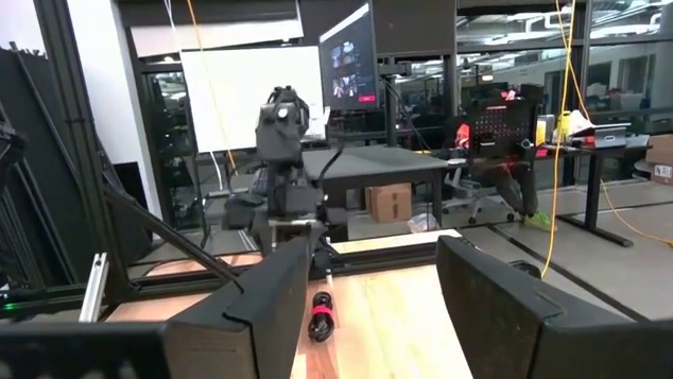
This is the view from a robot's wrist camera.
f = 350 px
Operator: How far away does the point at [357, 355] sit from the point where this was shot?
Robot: I'd estimate 477 millimeters.
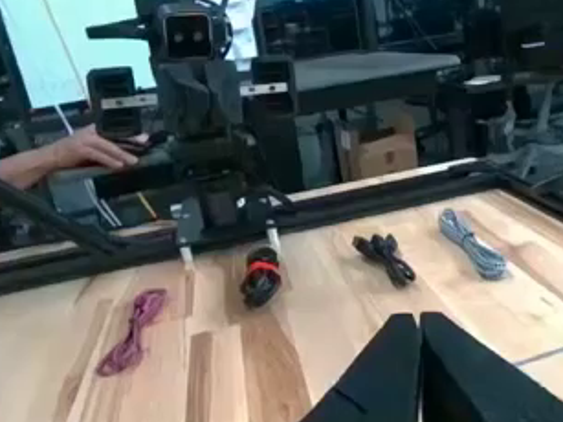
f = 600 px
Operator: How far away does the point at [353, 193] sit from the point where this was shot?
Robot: I'd estimate 819 millimeters.
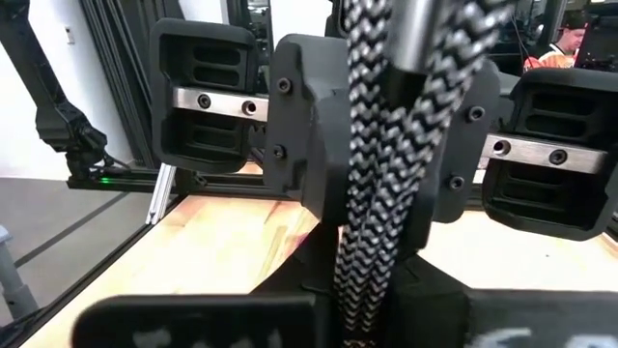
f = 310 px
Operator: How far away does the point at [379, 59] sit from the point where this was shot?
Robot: I'd estimate 53 millimeters.
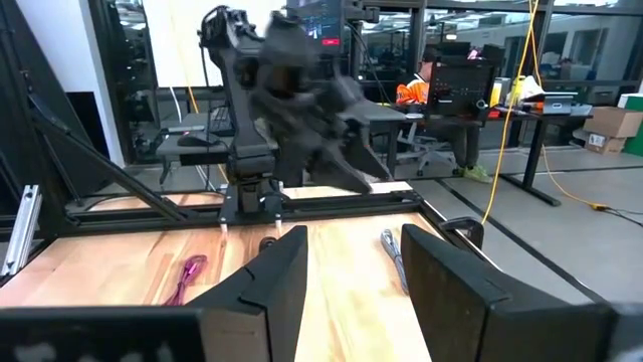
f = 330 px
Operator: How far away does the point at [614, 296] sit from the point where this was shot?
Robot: I'd estimate 1675 millimeters.
